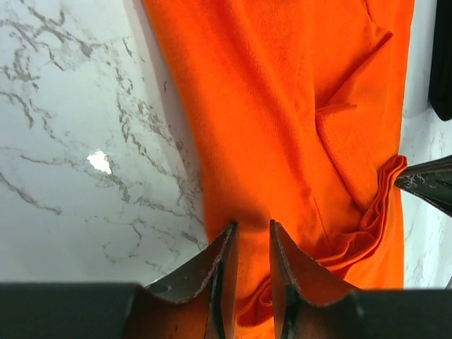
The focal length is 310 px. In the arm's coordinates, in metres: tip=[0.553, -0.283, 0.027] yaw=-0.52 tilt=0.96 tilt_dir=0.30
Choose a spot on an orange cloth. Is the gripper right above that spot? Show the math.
Orange cloth: pixel (291, 84)
Going straight down, the gripper lands at: (247, 226)
Offset right in the picture ≈ 0.028 m
Offset up in the picture ≈ 0.068 m
Picture right, in the arm's axes = (cos(yaw), sin(yaw)) = (cos(-0.52), sin(-0.52)) = (0.868, -0.497)
Picture up, in the arm's axes = (-sin(yaw), cos(yaw)) = (0.497, 0.868)
Move = offset right * picture right + offset up * picture up = 0.028 * (0.868, -0.497) + 0.068 * (0.497, 0.868) = (0.058, 0.045) m
Target = tip + move = (0.553, -0.283) + (0.058, 0.045) = (0.611, -0.238) m
Length of the move = sqrt(0.058^2 + 0.045^2) = 0.073 m
Lined up (within 0.02 m)? 0.073 >= 0.02, so no
